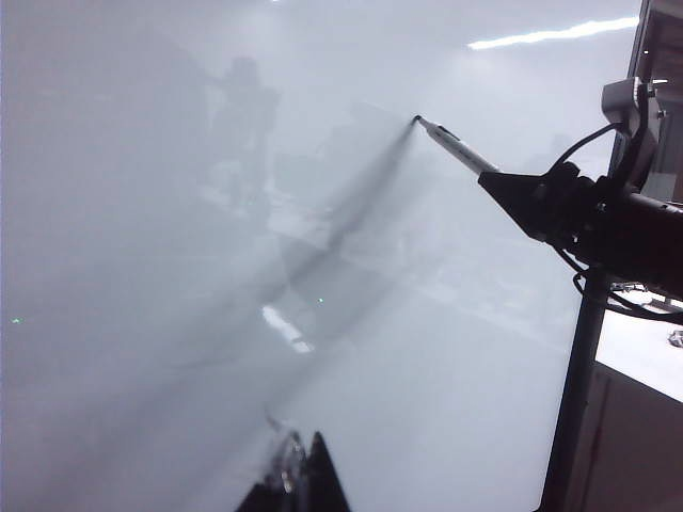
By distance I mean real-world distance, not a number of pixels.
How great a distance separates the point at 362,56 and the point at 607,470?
1.595 meters

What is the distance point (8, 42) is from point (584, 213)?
365 millimetres

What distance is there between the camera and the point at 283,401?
1.468 feet

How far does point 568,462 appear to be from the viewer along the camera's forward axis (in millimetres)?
731

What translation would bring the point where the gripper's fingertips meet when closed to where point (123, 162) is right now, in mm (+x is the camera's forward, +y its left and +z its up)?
(228, 142, 101)

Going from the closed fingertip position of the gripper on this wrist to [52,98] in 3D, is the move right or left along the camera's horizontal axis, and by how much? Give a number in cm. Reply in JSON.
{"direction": "left", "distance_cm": 16.7}

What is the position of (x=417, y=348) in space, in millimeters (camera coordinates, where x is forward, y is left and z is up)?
(540, -75, -102)

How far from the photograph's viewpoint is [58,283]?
0.324m

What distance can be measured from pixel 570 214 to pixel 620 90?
0.090 metres

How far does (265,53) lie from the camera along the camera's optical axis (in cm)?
35.7

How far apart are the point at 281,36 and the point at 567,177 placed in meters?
0.230

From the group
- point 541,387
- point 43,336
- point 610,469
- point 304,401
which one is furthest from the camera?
point 610,469

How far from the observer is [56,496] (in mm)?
357

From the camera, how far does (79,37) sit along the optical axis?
0.937 feet

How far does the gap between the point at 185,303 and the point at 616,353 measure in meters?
1.164

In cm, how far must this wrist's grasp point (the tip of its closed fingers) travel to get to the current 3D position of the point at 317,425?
40.7

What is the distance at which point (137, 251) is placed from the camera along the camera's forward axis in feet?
1.136

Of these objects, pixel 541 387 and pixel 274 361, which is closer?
pixel 274 361

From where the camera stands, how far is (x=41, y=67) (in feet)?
0.918

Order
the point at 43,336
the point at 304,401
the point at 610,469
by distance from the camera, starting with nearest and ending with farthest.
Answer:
1. the point at 43,336
2. the point at 304,401
3. the point at 610,469

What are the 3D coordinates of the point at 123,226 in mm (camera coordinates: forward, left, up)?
(336, 157, 21)

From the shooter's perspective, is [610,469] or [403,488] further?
[610,469]

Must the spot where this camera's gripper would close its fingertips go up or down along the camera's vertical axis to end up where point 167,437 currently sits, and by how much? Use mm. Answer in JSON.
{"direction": "down", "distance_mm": 106}

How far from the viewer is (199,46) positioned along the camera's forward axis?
1.075 feet

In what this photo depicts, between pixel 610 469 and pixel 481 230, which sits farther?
pixel 610 469

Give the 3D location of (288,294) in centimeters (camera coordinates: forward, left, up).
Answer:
(42.8, 5.5, -3.3)

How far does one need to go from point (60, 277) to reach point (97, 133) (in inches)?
3.89
